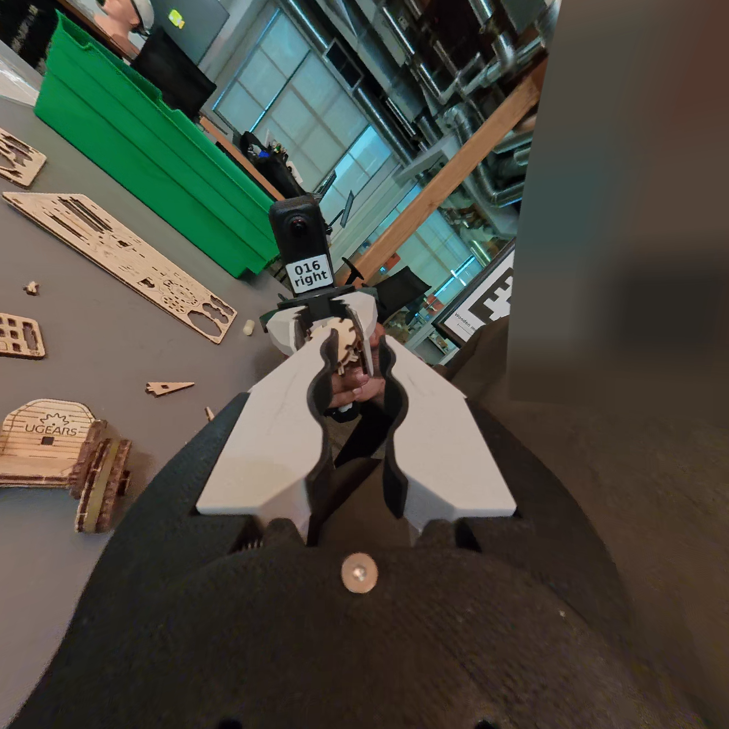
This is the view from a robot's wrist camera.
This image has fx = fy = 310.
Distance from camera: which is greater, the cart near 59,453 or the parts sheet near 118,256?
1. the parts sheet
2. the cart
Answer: 1.
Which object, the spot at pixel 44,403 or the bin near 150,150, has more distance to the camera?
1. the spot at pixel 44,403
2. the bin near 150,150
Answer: 2.
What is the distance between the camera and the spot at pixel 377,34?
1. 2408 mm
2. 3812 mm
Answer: 2.
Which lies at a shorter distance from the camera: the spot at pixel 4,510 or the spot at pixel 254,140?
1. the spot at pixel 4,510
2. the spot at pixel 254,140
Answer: 1.
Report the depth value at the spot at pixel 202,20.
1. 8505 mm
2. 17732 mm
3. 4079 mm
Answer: 3.
